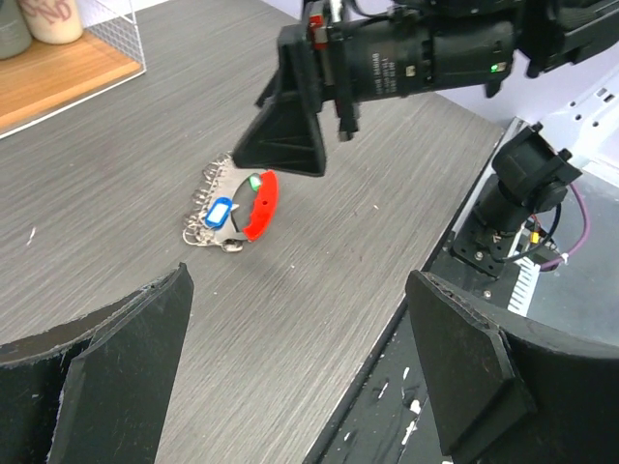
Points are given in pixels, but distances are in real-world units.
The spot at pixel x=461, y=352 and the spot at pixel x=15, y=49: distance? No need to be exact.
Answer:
Approx. 73cm.
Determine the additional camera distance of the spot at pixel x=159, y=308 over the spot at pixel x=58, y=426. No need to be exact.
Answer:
Approx. 5cm.
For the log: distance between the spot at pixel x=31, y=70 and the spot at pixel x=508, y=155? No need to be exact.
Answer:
Approx. 67cm.
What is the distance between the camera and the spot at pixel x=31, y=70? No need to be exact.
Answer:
Approx. 55cm.
